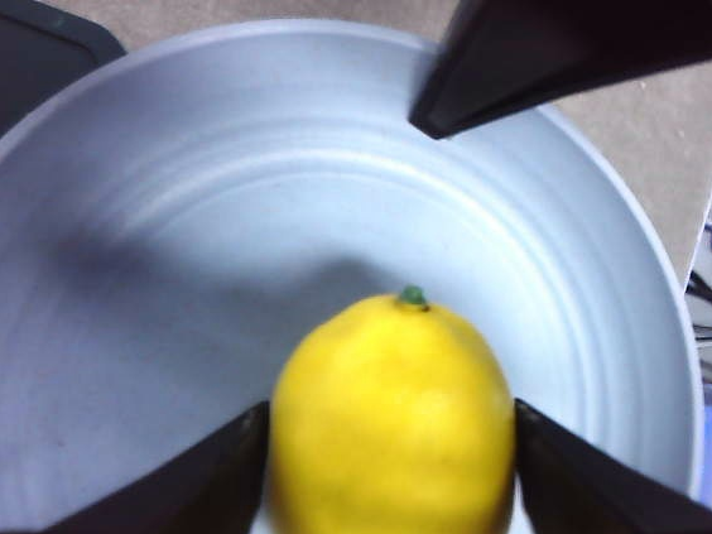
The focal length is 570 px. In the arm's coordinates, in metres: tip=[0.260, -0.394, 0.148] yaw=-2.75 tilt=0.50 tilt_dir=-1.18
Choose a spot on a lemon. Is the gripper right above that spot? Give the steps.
Lemon: pixel (394, 438)
Where the gripper would land: (390, 419)
Error right in the picture ~ 0.001 m
Error up in the picture ~ -0.003 m
Picture right, in the arm's axes = (cos(yaw), sin(yaw)) = (cos(-2.75), sin(-2.75)) = (-0.924, -0.382)
Picture up, in the arm's axes = (-sin(yaw), cos(yaw)) = (0.382, -0.924)
Move = error right * picture right + error up * picture up = 0.001 * (-0.924, -0.382) + (-0.003) * (0.382, -0.924) = (-0.002, 0.002) m
Target = tip + move = (0.260, -0.394) + (-0.002, 0.002) = (0.258, -0.392) m
Distance to move = sqrt((-0.002)**2 + 0.002**2) = 0.003 m
Lined up (within 0.02 m)? 0.003 < 0.02, so yes
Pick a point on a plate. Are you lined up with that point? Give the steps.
Plate: pixel (231, 183)
Where the gripper would land: (390, 419)
Error right in the picture ~ -0.050 m
Error up in the picture ~ 0.072 m
Picture right, in the arm's axes = (cos(yaw), sin(yaw)) = (cos(-2.75), sin(-2.75)) = (-0.924, -0.382)
Picture up, in the arm's axes = (-sin(yaw), cos(yaw)) = (0.382, -0.924)
Move = error right * picture right + error up * picture up = -0.050 * (-0.924, -0.382) + 0.072 * (0.382, -0.924) = (0.074, -0.047) m
Target = tip + move = (0.260, -0.394) + (0.074, -0.047) = (0.334, -0.441) m
Distance to move = sqrt(0.074**2 + (-0.047)**2) = 0.088 m
Lined up (within 0.02 m)? 0.088 >= 0.02, so no
